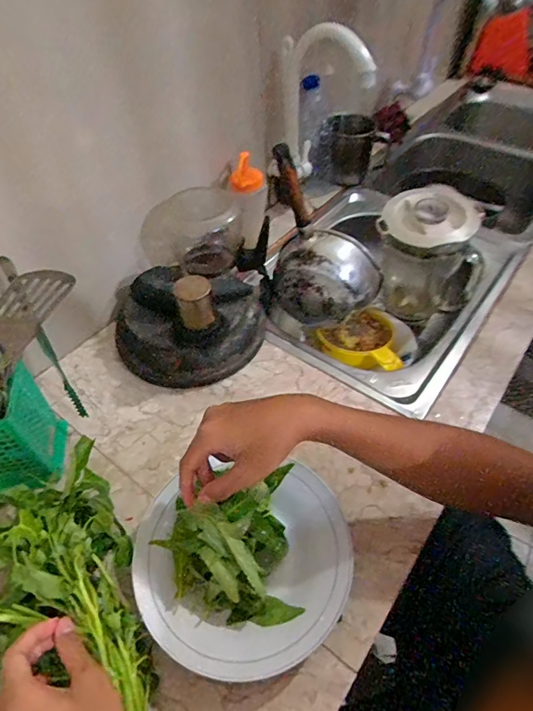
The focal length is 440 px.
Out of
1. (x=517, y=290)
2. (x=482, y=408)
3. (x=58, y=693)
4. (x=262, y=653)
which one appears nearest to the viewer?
(x=58, y=693)

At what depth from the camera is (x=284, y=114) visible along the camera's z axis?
776 millimetres

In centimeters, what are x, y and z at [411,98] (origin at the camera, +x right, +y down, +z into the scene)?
(40.2, -71.1, 120.5)

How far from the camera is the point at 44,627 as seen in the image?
363mm

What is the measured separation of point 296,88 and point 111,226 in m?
0.393

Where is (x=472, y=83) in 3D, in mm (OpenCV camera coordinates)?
(610, -805, 1290)

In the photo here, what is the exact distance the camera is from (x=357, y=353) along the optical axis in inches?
28.61

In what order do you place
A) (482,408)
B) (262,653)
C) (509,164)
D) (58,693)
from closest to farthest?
(58,693)
(262,653)
(482,408)
(509,164)

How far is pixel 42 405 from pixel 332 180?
724 millimetres

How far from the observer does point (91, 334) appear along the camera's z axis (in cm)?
71.6

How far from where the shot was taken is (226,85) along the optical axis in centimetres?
74.4

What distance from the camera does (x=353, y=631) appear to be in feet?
1.421

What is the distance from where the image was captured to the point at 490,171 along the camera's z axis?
1.231 m

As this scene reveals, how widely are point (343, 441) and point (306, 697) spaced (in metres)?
0.239

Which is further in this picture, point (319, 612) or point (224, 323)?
point (224, 323)

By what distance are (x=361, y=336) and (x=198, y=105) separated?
466 millimetres

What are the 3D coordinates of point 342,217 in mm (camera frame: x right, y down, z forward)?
(159, -289, 914)

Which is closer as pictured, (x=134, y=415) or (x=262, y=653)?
(x=262, y=653)

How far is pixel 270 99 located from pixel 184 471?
665 mm

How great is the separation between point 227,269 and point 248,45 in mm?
376

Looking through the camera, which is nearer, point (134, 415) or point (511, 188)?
point (134, 415)

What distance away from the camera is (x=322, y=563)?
1.474 ft

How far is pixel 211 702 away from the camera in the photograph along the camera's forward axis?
15.93 inches
